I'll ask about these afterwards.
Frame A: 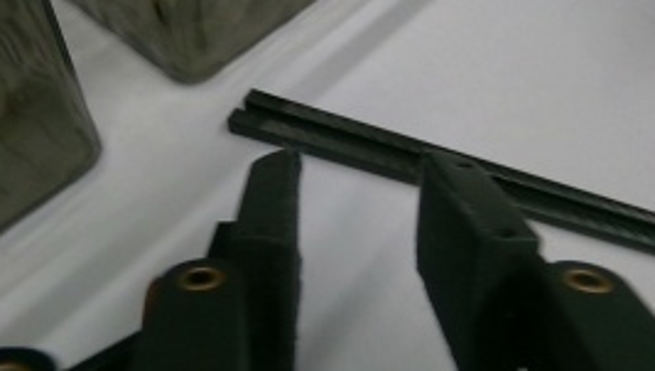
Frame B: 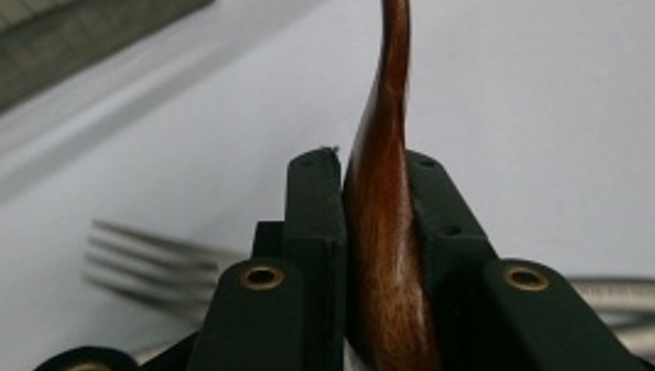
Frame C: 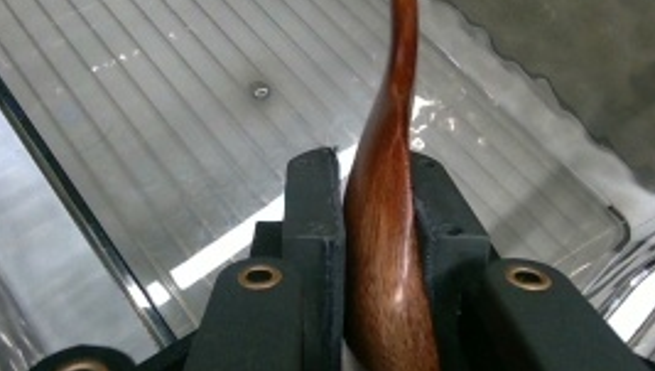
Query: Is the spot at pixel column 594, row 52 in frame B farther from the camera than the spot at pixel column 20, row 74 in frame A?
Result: yes
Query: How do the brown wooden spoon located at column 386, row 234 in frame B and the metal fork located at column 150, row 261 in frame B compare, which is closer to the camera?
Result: brown wooden spoon
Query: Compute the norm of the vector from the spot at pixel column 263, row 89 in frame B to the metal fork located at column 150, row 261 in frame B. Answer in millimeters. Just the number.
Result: 82
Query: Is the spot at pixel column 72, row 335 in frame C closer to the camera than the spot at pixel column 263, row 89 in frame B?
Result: yes
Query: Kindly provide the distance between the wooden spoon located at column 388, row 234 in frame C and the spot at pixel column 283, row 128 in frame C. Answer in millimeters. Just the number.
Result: 121
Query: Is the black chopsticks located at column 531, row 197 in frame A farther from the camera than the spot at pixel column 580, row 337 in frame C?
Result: yes
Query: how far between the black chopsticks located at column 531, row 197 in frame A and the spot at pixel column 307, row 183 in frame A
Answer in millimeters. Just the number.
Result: 67
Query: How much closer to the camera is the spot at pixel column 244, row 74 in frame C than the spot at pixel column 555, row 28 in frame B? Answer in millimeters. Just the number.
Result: 60
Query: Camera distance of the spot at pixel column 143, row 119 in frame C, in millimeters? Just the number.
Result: 191
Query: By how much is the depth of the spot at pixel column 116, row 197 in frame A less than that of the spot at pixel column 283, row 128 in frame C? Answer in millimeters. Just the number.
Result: 46
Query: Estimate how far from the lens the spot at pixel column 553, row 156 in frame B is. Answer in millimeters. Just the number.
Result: 221
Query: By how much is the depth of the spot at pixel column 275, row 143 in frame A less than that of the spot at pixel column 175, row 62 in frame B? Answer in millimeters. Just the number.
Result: 48
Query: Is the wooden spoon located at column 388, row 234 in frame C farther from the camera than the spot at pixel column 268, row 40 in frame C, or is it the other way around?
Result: spot at pixel column 268, row 40 in frame C
